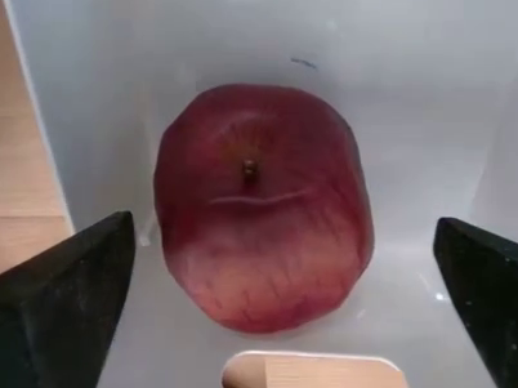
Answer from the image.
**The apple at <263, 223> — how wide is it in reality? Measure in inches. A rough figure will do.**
2

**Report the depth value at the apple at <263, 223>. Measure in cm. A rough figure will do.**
10

